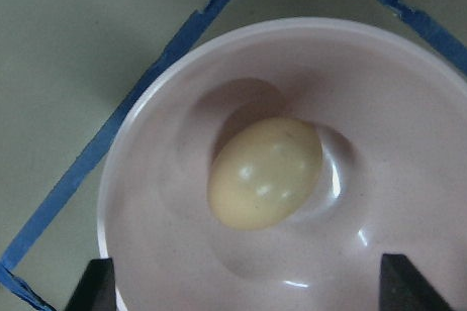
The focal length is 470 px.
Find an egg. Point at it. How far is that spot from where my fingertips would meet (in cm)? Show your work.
Where the fingertips would meet: pixel (244, 272), depth ≈ 16.0 cm
Egg: pixel (264, 174), depth ≈ 19.3 cm
Ahead = object depth - fingertip depth = 19.3 - 16.0 = 3.3 cm
Right of the fingertips ≈ 1.1 cm
Down from the fingertips ≈ -2.9 cm
Total distance = √(ahead² + right² + down²) = √(3.3² + 1.1² + (-2.9)²) = 4.5 cm
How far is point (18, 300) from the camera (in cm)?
24.8
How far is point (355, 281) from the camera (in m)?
0.214
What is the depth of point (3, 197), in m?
0.241
